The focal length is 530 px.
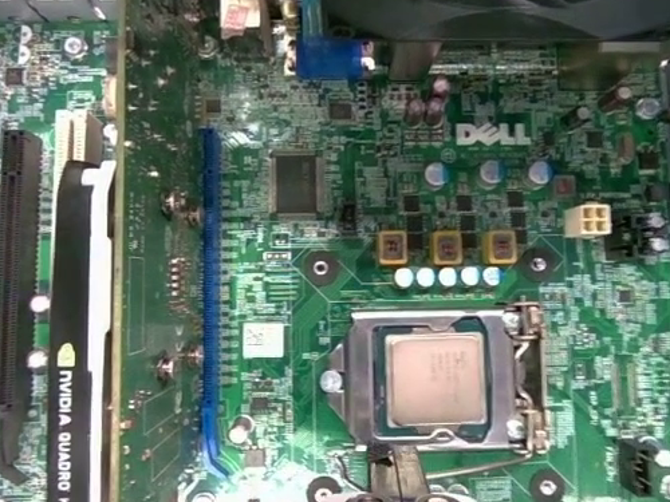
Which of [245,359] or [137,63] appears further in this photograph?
[245,359]

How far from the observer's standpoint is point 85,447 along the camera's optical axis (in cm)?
10.8

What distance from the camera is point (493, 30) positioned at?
0.450 ft

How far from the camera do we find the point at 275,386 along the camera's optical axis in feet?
0.59

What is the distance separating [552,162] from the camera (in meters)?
0.19

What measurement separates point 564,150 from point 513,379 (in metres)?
0.08

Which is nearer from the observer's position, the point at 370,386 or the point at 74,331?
the point at 74,331

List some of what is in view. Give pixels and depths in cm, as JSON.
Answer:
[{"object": "cpu", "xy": [434, 378], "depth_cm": 17.4}, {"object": "graphics card", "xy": [79, 359], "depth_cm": 10.9}]

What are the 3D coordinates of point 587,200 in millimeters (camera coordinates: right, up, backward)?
(90, 18, -184)

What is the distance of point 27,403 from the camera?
172 millimetres

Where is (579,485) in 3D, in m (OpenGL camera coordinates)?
(0.083, -0.080, -0.177)

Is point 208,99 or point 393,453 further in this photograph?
point 208,99

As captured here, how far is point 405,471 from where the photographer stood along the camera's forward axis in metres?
0.13

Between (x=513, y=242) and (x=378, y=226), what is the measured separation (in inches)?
1.81

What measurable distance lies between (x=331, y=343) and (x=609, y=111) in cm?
13.0

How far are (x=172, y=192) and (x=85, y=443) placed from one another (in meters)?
0.06

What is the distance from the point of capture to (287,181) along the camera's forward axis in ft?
0.60

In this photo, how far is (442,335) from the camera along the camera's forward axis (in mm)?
176
